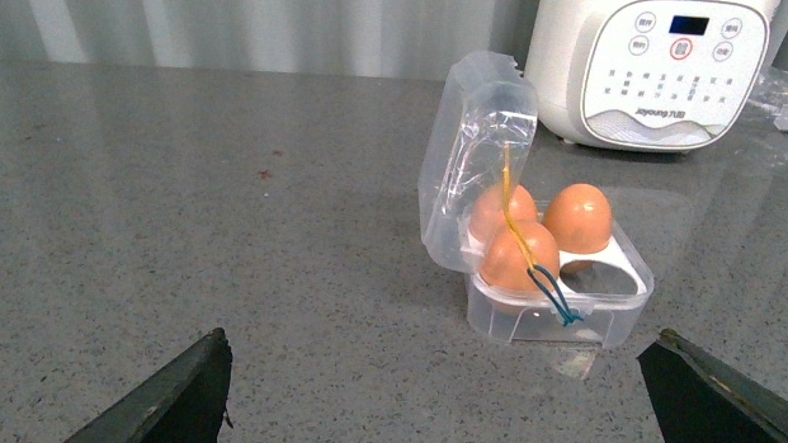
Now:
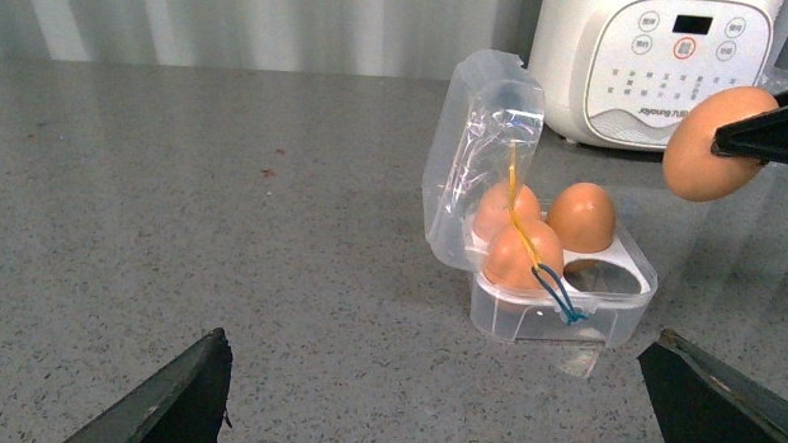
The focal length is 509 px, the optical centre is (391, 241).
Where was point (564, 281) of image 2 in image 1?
[560, 282]
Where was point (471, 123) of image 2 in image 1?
[465, 125]
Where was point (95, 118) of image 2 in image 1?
[93, 120]
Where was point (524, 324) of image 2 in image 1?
[521, 325]
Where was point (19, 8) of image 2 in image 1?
[17, 10]
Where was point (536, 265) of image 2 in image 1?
[531, 267]
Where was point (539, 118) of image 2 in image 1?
[533, 120]
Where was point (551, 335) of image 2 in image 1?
[547, 336]
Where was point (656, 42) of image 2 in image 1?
[653, 43]
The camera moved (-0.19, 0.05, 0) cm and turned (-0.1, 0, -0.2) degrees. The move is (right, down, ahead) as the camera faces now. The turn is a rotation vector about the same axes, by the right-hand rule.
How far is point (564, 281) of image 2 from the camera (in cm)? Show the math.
Match in image 1: (560, 282)
Lens distortion: small
Corrected for the turn = (560, 282) rotated by (0.1, 0, 0.2) degrees = (560, 282)
Disparity in x = 560 - 564 = -4 px, too small to triangulate
Estimated depth ≈ 26.4 cm
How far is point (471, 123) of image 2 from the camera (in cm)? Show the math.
Match in image 1: (465, 125)
Lens distortion: small
Corrected for the turn = (465, 125) rotated by (0.1, 0, 0.2) degrees = (465, 124)
Disparity in x = 465 - 471 = -6 px, too small to triangulate
Estimated depth ≈ 21.2 cm
